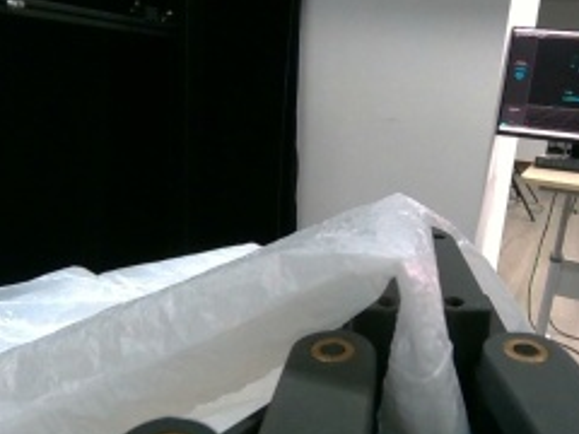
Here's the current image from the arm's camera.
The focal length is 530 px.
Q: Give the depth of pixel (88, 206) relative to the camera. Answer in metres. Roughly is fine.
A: 1.5 meters
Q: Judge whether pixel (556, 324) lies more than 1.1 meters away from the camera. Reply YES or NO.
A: YES
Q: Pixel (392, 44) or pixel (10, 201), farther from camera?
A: pixel (392, 44)
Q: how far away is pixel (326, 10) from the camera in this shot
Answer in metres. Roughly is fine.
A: 1.9 meters
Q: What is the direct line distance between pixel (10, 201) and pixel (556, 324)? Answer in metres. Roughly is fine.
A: 2.0 meters
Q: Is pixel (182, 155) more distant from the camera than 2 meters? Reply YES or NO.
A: NO
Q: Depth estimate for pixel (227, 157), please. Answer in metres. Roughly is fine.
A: 1.7 meters
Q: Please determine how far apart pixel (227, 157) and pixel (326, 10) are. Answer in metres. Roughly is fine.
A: 0.7 meters
